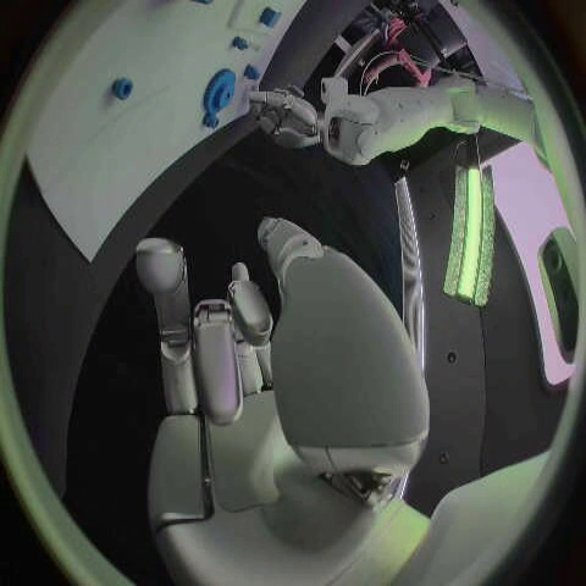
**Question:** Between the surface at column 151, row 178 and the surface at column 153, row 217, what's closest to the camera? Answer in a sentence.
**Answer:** The surface at column 151, row 178 is nearer.

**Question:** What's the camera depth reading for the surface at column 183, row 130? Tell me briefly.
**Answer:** 6.5 inches from the camera.

